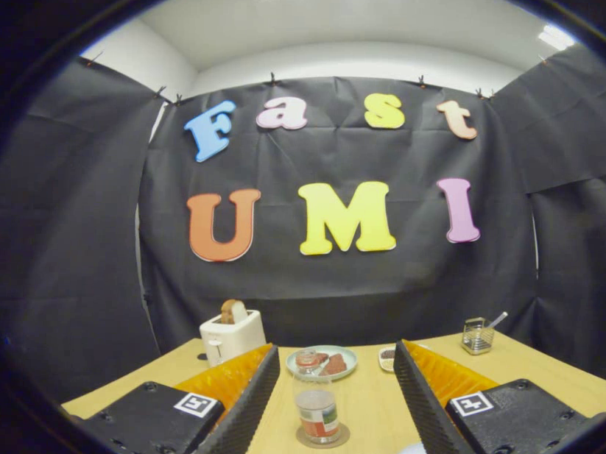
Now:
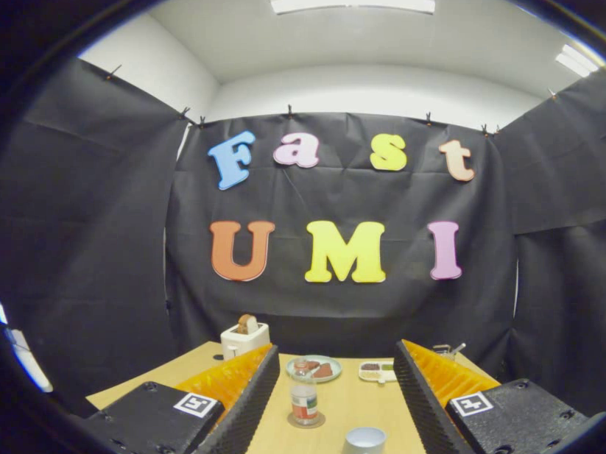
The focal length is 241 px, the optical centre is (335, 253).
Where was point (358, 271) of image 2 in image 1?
[364, 237]
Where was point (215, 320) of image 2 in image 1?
[197, 311]
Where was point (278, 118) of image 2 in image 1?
[260, 86]
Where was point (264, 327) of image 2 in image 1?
[255, 314]
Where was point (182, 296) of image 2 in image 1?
[161, 287]
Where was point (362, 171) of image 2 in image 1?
[357, 130]
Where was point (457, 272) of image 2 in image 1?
[475, 234]
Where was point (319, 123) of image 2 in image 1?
[305, 87]
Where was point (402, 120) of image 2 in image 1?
[394, 82]
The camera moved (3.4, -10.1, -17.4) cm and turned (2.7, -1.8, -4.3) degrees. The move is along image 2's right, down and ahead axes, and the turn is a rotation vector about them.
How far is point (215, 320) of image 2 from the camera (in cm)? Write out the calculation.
Same point in image 1: (197, 311)
Lens distortion: too large to triangulate
Depth ~ 100.1 cm
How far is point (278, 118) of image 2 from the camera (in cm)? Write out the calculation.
Same point in image 1: (260, 86)
Lens distortion: too large to triangulate
Depth ~ 115.9 cm
